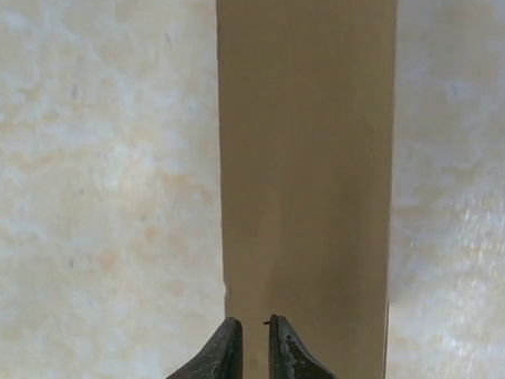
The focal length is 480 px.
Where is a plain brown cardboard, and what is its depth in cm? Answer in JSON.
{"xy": [305, 38], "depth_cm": 13.5}
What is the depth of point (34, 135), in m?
0.40
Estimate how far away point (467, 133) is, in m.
0.33
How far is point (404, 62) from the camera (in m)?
0.33
